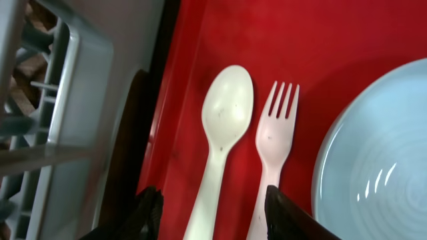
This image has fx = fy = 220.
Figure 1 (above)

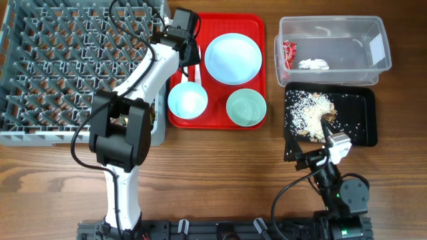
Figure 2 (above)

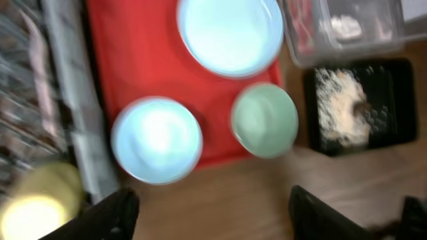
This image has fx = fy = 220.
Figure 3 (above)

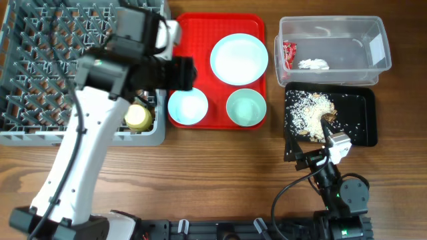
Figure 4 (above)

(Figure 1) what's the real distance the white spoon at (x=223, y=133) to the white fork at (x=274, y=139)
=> 1.4 in.
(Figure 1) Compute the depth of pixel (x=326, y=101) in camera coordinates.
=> 6.2 in.
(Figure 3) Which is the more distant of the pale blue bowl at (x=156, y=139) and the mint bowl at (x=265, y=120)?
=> The mint bowl.
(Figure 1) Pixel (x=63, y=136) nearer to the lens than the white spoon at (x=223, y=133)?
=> Yes.
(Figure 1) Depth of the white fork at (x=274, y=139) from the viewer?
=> 5.9 in.
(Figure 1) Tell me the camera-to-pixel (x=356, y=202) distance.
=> 6.1 in.
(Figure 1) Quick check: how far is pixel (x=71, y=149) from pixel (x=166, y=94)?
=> 2.6 in.
